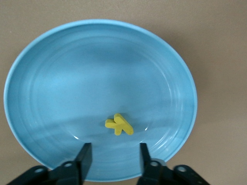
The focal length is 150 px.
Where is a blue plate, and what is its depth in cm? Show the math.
Location: (58, 84)
Edge pixels: (10, 69), (191, 130)
Span in the image = sqrt((191 - 10)^2 + (130 - 69)^2) = 191 px
Physical span: about 19.0 cm
Distance = focal length * physical span / span in the image = 150 * 19.0 / 191 = 14.9 cm
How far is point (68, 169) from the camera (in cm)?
10.8
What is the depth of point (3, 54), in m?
0.147
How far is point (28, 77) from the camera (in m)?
0.146
